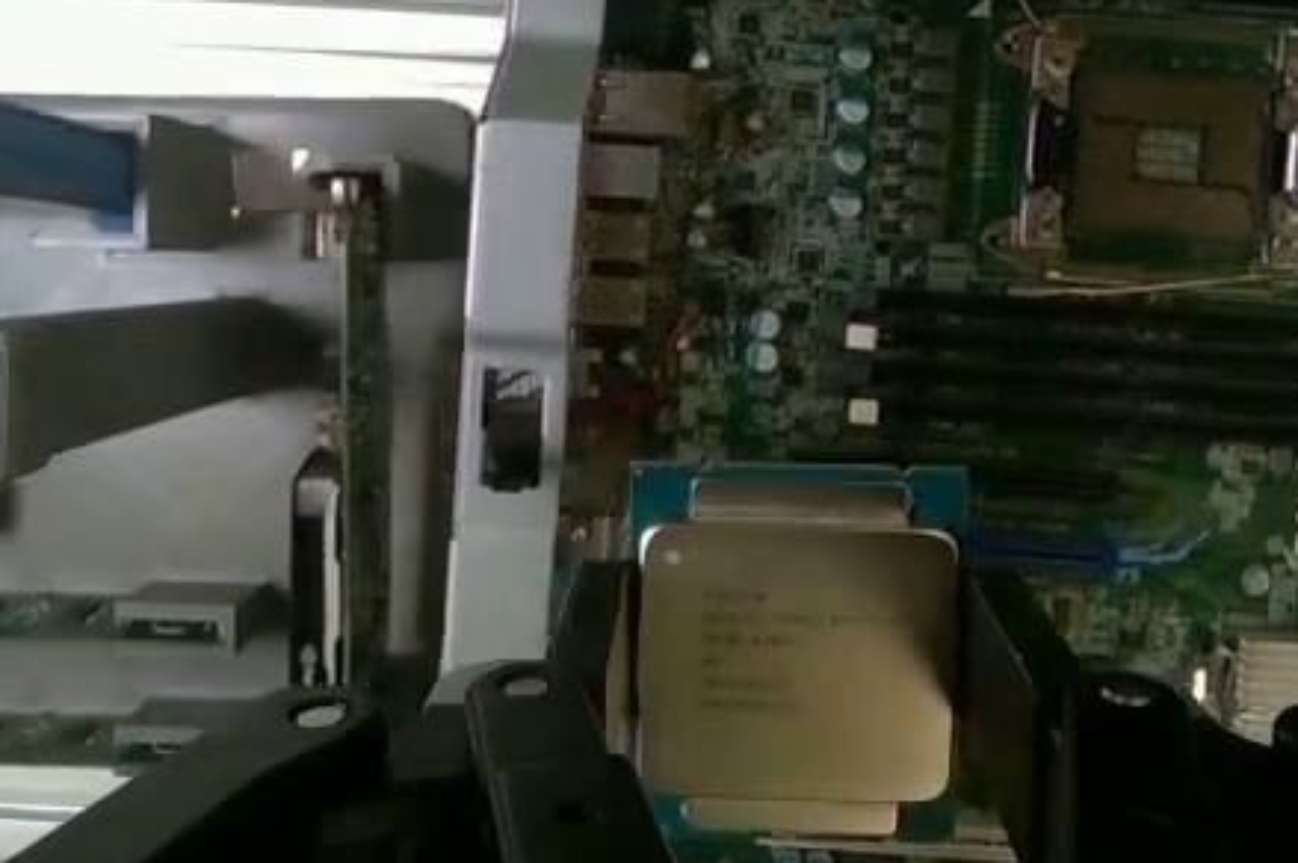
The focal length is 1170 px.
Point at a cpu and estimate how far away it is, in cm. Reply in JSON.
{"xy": [799, 666], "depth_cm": 13.8}
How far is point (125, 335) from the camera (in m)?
0.273
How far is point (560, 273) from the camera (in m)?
0.186
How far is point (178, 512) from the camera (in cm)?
35.3
